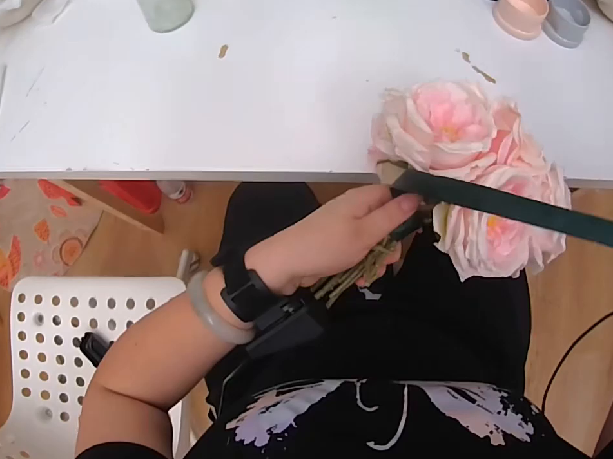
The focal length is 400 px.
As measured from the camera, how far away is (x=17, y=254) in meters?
1.218

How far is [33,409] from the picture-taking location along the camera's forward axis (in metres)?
0.659

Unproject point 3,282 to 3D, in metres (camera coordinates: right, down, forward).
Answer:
(-1.132, 0.235, 1.172)

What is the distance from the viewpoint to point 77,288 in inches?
29.14

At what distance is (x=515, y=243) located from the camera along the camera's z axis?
25.5 centimetres

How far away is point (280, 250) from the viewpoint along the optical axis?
300mm

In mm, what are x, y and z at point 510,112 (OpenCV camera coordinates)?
(144, -77, 240)

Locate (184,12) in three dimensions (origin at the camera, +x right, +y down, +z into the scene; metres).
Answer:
(-0.166, -0.302, 0.474)

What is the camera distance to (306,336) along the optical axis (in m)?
0.319

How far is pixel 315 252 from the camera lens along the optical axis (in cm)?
29.8

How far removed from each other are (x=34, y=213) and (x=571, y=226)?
1.601m

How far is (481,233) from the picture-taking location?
0.731 feet

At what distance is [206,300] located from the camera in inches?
11.98
